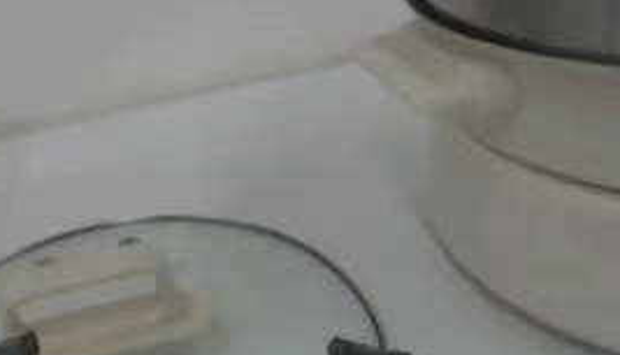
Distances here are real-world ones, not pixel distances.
Let me check the distance from point (356, 121) to point (56, 3). -> 27.4 cm.
Tell me which of point (170, 221) and point (193, 22) is more distant from the lens. -> Point (193, 22).
Need depth of point (356, 121) from the camera. -> 60.9 cm.
How much farther from the camera is point (61, 179) than point (595, 212)? -> 23.3 cm.
What is the distance between the camera and point (261, 175)? -> 55.3 cm.
Is point (56, 3) less than 90 cm out from the lens? Reply YES or NO. -> YES.
